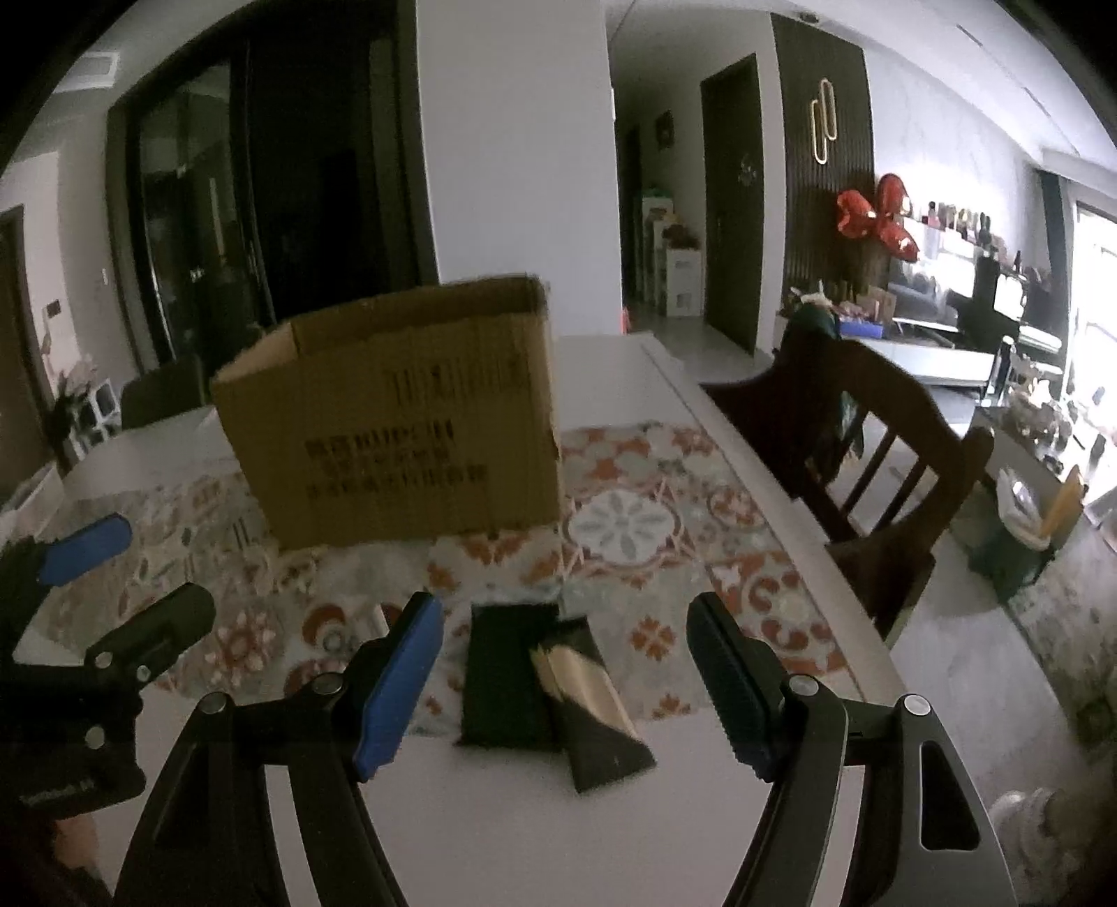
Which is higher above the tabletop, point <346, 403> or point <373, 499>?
Point <346, 403>
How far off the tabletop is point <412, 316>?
13.2 centimeters
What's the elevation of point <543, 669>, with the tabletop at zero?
1.7 centimeters
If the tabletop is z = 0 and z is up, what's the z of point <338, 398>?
12.0 centimeters
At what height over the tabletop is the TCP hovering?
10.0 centimeters
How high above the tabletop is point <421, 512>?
2.6 centimeters
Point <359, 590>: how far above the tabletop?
0.0 centimeters
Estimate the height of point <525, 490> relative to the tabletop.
3.5 centimeters
